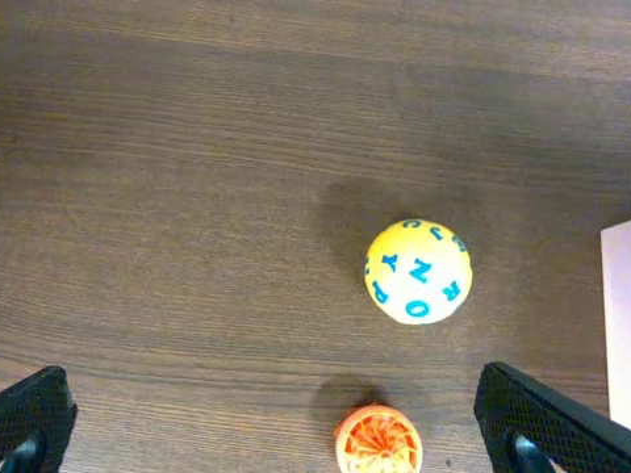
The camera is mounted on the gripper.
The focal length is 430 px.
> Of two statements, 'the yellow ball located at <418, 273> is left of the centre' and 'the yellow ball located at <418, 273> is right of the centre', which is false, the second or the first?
The first
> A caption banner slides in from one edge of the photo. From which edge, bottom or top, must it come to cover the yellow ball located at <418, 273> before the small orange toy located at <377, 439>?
Top
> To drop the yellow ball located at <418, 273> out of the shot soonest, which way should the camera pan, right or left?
Left
